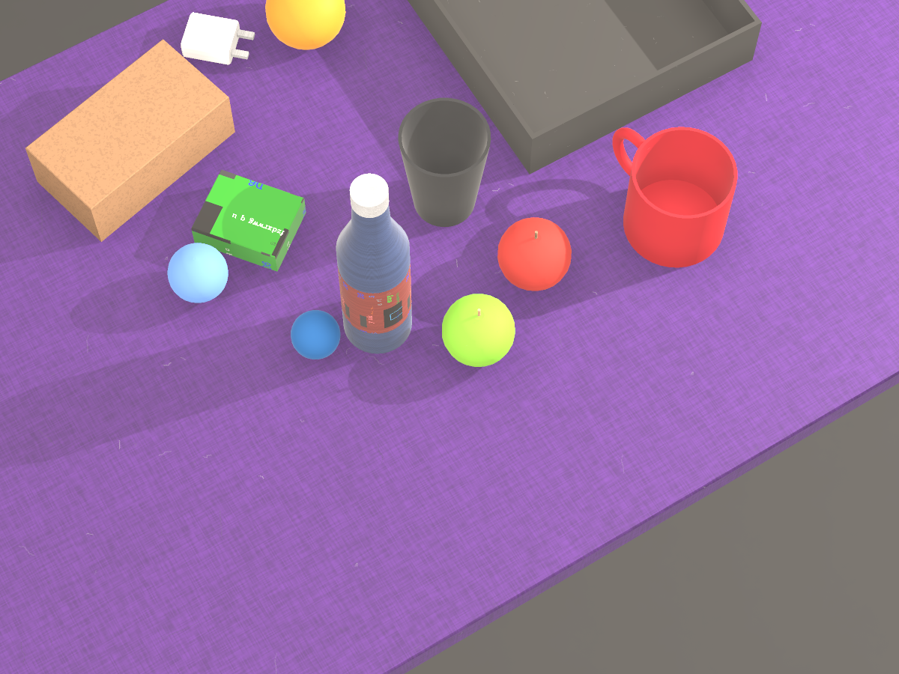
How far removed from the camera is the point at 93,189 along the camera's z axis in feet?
5.695

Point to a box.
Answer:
(131,139)

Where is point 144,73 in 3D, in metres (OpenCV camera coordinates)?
(-0.273, -0.237, 1.789)

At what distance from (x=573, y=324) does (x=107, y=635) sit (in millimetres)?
479

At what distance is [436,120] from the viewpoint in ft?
5.714

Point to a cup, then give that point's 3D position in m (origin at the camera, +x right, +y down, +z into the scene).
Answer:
(444, 150), at (-0.004, -0.167, 1.779)

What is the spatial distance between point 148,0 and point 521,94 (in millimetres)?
1180

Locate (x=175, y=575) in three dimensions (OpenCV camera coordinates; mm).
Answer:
(-226, 197, 1646)

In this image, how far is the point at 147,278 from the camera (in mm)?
1766

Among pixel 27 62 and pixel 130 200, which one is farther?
pixel 27 62

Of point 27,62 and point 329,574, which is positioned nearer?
point 329,574

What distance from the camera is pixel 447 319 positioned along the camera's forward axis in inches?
66.86

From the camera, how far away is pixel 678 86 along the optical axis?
1.830 meters

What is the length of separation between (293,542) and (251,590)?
5.3cm

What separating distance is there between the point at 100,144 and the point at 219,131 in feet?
0.368

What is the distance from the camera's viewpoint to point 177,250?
1.778m

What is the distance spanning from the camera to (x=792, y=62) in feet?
6.127

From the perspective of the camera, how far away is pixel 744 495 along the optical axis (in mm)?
2552

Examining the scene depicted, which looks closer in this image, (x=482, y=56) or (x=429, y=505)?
(x=429, y=505)
